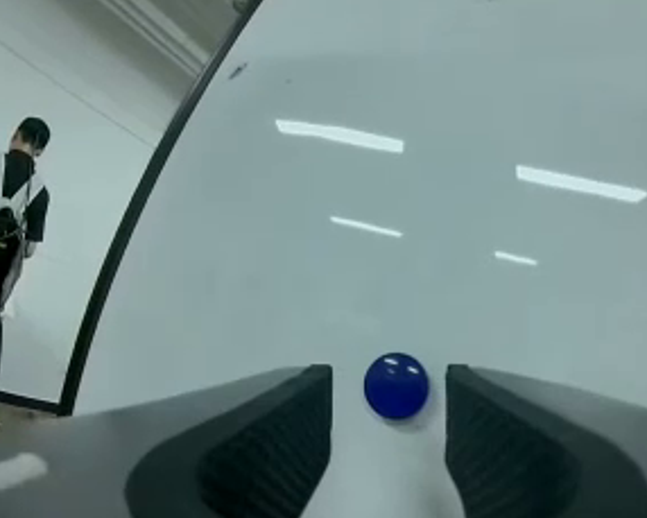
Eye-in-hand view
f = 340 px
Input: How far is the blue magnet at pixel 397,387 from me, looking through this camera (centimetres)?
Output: 14.8
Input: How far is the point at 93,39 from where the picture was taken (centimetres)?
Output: 190.5
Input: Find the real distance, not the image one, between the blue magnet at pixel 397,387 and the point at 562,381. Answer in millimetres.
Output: 71
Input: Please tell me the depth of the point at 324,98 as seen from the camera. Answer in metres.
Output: 0.226
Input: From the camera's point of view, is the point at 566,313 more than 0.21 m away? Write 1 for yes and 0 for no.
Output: 0
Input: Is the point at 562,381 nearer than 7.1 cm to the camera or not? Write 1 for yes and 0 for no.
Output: 0
